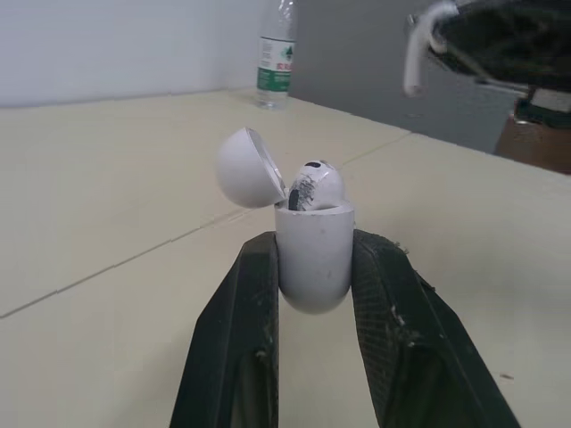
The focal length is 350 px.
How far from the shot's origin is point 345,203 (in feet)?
0.280

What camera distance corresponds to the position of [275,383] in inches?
2.42

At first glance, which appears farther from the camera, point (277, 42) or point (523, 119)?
point (277, 42)

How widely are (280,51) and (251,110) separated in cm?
11.8

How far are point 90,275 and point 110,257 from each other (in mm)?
21

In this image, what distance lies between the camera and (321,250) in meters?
0.081

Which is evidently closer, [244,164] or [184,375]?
[184,375]

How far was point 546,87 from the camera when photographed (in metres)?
0.125

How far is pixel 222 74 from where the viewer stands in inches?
30.43

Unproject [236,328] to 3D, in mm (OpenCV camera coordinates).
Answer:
(-8, 20, 62)

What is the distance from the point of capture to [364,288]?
77mm

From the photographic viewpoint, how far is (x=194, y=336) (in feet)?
0.210

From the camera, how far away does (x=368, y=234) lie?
8.8 centimetres

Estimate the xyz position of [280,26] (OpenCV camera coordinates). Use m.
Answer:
(-0.008, -0.336, 0.625)

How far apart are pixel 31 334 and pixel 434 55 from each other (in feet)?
0.754

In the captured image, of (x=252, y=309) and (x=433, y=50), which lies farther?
(x=433, y=50)

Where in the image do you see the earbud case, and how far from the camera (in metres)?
[311, 259], 0.081 metres

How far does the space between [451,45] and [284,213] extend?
0.275ft
